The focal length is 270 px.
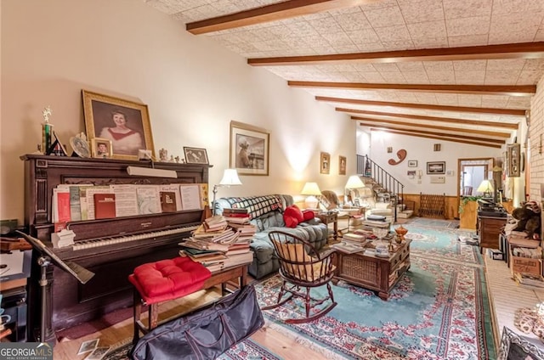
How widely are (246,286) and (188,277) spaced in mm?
624

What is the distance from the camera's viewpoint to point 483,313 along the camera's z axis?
8.91ft

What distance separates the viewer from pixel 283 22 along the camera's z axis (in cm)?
317

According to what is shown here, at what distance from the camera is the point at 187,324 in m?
2.02

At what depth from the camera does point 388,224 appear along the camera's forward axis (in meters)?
4.27

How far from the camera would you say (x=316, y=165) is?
695 centimetres

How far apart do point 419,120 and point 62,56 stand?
25.3ft

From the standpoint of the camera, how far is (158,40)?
332 cm

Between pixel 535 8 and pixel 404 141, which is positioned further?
pixel 404 141

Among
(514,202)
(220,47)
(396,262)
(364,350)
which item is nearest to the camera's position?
(364,350)

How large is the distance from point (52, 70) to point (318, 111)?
557 cm

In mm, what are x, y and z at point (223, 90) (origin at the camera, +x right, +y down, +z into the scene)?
(-772, -1417, 4266)

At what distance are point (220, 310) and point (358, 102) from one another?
5.62 m

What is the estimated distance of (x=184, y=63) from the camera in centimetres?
367

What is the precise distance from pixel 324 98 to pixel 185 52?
13.1 feet

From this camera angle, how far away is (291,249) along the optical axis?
103 inches

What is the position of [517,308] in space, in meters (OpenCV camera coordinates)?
(2.01, 1.06, 2.22)

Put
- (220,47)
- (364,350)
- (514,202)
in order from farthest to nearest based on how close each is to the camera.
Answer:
(514,202)
(220,47)
(364,350)

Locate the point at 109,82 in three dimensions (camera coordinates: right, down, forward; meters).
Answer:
(-1.75, -1.05, 2.90)

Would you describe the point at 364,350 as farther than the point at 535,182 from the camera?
No

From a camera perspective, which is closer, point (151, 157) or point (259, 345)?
point (259, 345)

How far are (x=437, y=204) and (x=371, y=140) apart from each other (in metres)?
3.48

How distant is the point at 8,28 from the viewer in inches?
88.5
